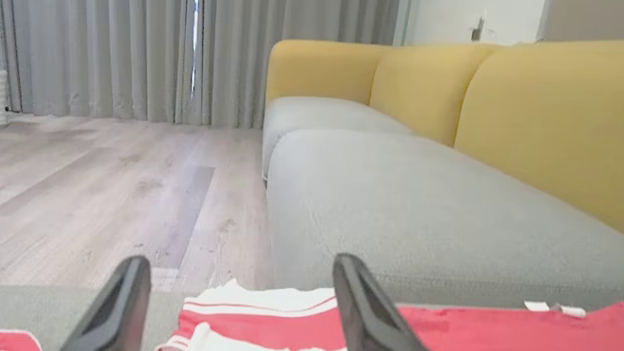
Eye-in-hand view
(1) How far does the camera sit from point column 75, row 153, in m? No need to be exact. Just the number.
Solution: 2.3
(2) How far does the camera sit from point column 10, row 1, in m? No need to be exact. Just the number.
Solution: 3.2
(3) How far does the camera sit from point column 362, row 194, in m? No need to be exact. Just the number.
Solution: 0.8
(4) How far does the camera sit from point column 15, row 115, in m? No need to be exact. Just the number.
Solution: 3.2
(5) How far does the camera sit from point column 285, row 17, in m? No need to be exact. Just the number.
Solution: 3.5
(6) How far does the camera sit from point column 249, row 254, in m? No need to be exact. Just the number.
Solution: 1.4
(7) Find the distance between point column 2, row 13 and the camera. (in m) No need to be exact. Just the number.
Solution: 3.2
